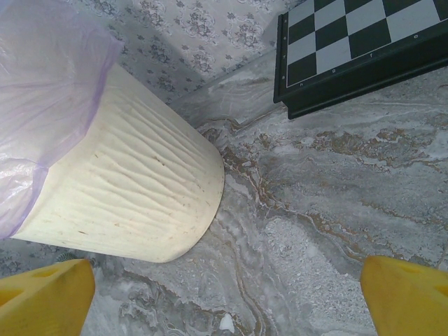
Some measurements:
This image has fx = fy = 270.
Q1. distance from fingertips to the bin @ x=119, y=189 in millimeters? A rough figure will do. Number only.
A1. 219

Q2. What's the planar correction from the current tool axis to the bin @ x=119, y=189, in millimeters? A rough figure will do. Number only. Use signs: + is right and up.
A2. -110, -68

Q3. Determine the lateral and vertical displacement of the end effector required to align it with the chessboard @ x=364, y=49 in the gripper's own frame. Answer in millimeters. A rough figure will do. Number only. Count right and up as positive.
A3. 152, 63

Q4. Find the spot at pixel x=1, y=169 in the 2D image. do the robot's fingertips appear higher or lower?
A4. lower

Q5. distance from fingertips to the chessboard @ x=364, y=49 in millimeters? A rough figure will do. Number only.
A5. 301

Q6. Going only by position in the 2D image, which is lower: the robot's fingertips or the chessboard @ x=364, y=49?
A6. the robot's fingertips

